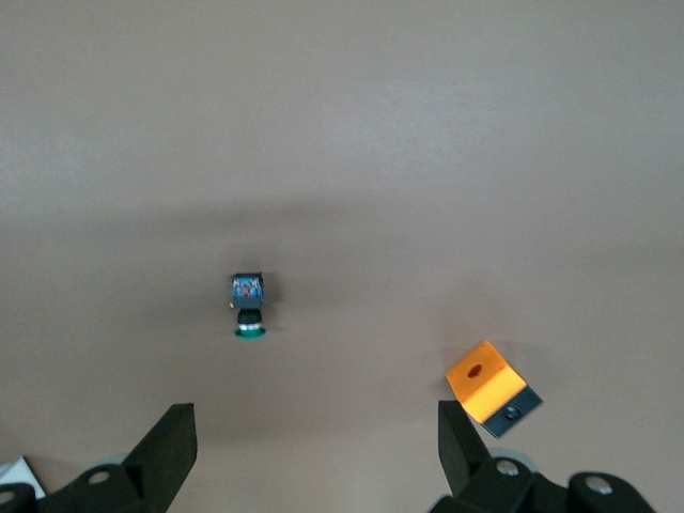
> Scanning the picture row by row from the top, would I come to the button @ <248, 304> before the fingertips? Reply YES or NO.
YES.
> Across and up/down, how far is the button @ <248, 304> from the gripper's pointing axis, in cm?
The in-plane displacement from the gripper axis to the button @ <248, 304> amounts to 10.1 cm left and 3.4 cm down.
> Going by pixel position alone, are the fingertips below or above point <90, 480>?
The fingertips appear above point <90, 480> in the image.
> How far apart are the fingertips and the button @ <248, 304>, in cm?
I estimate 34.8 cm.
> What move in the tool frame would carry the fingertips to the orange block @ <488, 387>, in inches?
Shift 7.0 in right, 4.8 in down and 11.4 in forward.
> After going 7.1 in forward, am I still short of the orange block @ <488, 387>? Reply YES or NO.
YES
